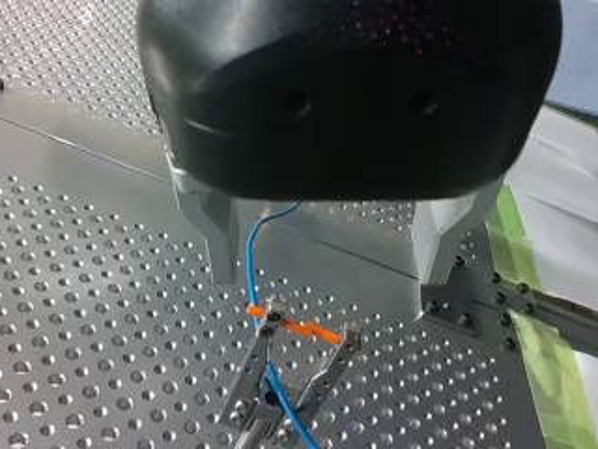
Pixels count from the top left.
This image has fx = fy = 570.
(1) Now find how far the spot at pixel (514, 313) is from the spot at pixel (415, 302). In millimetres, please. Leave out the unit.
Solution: 104
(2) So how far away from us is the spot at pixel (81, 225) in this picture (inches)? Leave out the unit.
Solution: 16.3
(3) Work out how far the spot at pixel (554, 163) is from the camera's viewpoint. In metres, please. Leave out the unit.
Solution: 0.878
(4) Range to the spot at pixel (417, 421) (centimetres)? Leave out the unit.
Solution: 38.2
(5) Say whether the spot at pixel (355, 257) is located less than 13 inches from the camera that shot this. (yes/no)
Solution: No
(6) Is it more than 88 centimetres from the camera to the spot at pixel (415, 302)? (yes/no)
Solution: No
